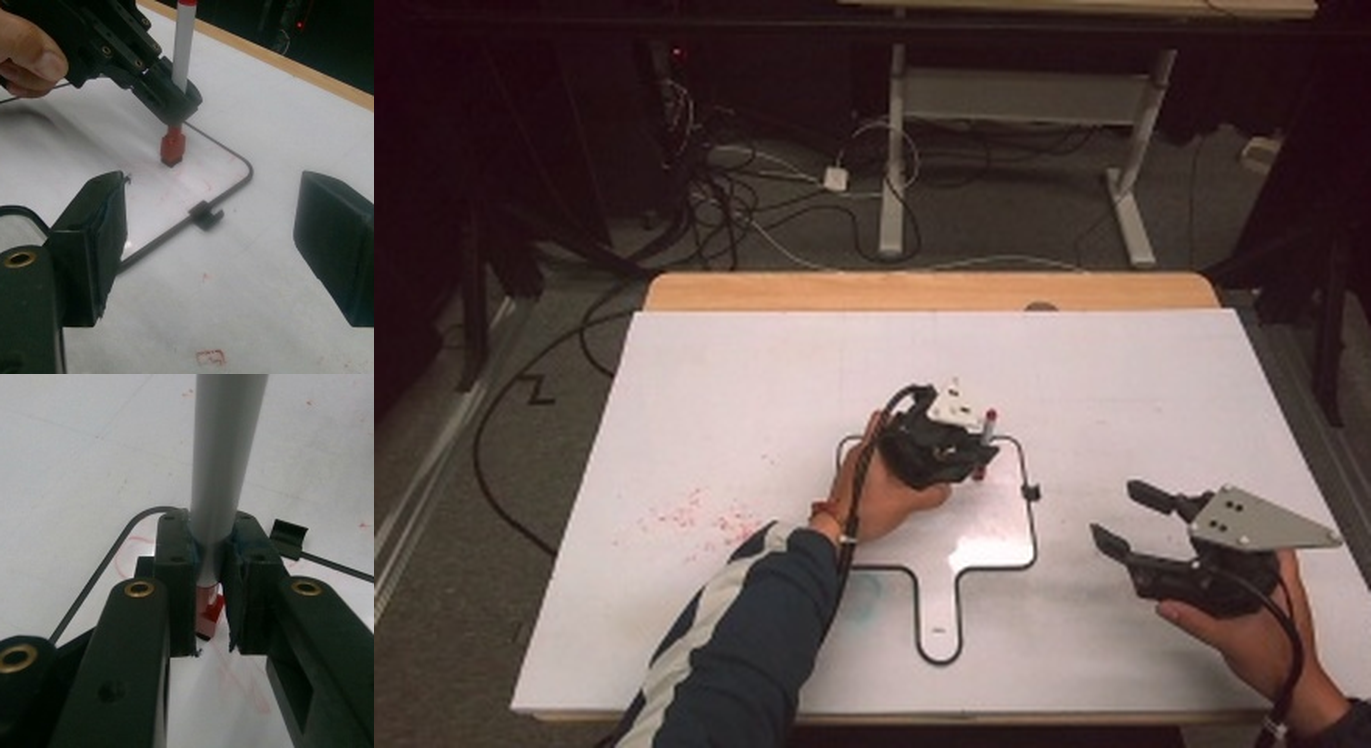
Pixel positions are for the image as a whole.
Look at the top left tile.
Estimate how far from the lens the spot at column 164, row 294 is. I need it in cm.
18.8 cm
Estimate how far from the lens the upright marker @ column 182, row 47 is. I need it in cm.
19.8 cm
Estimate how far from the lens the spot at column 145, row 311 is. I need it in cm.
17.9 cm
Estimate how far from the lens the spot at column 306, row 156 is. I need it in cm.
30.8 cm
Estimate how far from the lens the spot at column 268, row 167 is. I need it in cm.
28.8 cm
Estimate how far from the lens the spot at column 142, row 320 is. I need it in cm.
17.5 cm
